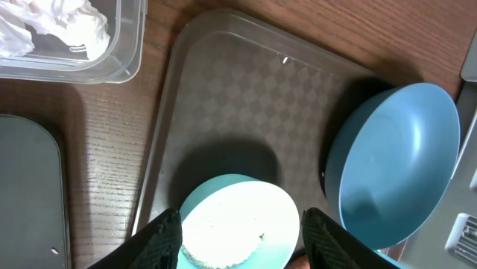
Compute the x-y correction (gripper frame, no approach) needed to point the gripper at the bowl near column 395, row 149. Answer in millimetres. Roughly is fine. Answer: Right: 213 millimetres / down: 91 millimetres.
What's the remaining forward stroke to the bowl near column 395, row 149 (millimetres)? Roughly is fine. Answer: ~216 millimetres.
